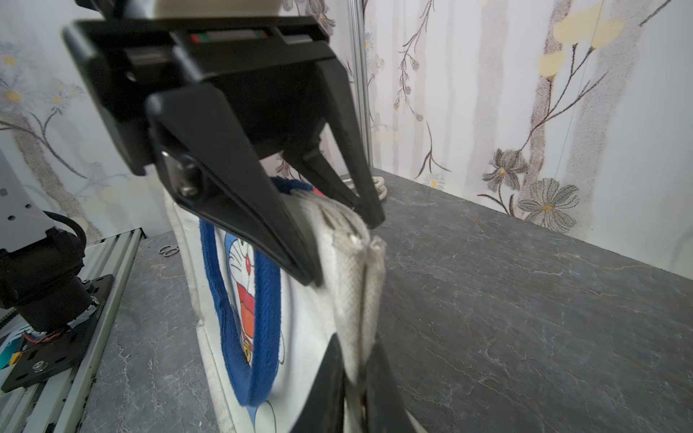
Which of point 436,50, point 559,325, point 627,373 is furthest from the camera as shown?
point 436,50

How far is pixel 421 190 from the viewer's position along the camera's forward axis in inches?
26.91

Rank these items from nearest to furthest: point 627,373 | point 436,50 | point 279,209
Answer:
point 279,209 → point 627,373 → point 436,50

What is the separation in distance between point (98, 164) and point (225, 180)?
75.3cm

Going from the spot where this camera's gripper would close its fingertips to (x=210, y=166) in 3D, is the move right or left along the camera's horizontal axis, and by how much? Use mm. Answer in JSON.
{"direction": "left", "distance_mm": 48}

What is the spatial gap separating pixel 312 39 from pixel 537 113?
515mm

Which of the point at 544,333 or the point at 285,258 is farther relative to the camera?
the point at 544,333

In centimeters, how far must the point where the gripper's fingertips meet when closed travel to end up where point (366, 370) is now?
2.0

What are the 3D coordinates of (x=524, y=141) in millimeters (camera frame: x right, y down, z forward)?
(350, -130, 495)

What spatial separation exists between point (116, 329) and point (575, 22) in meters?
0.849

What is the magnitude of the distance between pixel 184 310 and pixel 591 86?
0.738 m

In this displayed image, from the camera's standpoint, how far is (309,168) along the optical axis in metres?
0.149

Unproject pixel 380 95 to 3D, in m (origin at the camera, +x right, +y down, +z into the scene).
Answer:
(0.097, -0.356, 0.810)

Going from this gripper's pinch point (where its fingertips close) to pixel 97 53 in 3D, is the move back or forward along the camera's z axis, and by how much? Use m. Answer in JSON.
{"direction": "back", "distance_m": 0.020}

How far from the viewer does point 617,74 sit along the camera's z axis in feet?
1.202

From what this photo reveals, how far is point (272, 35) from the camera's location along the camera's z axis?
10.4 centimetres

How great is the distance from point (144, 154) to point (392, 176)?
73.7 cm

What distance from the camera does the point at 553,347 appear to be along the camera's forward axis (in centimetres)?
27.9

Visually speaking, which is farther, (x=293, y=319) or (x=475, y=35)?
(x=475, y=35)

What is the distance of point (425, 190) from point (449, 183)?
0.066 m

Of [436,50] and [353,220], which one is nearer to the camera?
[353,220]

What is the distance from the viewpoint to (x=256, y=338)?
5.13 inches

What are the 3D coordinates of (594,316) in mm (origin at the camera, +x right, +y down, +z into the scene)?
(304, 125, 305)

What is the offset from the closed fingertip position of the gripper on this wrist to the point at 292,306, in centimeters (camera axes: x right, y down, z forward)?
(-3.0, -0.5, 2.9)

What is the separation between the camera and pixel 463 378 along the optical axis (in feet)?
0.855

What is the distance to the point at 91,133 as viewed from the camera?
0.555 meters

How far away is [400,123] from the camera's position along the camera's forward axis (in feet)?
2.525
